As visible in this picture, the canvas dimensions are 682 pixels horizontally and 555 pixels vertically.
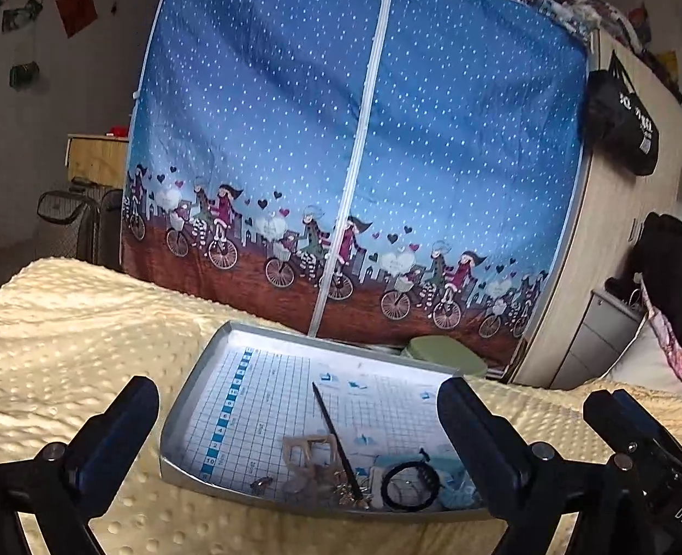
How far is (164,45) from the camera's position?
0.829 m

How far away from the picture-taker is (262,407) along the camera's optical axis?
0.344m

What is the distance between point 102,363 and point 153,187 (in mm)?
865

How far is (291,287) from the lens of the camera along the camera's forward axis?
3.417ft

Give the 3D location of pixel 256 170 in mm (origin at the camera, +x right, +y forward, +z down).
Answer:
(-241, 925, -312)

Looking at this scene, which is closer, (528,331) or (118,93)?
(528,331)

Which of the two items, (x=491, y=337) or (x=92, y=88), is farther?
(x=92, y=88)

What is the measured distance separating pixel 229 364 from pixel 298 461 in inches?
6.34

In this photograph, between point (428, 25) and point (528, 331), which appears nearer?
point (428, 25)

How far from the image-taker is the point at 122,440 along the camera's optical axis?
0.227 ft

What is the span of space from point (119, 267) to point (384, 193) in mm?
1050

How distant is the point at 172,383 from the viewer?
317mm

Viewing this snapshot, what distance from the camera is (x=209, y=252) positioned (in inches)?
40.16

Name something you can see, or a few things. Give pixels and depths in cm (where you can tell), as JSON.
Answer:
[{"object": "beige square clip", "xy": [310, 449], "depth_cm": 30.9}, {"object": "green round stool", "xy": [445, 354], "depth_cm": 99.6}, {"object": "yellow dotted blanket", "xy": [30, 368], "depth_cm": 25.0}, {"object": "long black hair stick", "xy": [336, 441], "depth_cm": 33.0}, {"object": "black hair tie", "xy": [409, 485]}, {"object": "silver tray", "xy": [194, 389], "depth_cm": 31.8}]

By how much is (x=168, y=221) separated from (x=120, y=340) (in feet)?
2.537

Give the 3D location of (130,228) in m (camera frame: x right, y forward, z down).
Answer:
(-0.753, 1.034, -0.182)

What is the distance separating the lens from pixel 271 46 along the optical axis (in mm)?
826

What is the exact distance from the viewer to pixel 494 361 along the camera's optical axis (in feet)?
3.811
